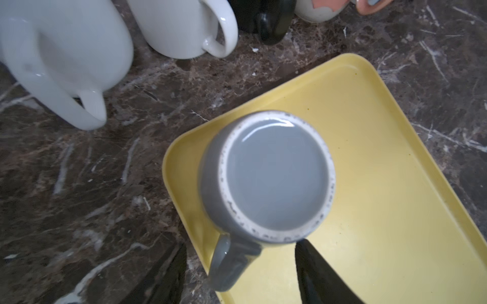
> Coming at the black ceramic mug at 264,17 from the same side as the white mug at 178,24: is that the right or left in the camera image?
Left
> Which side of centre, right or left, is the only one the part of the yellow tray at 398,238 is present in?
Right
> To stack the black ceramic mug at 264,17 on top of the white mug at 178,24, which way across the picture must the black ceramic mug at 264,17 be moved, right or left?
Left
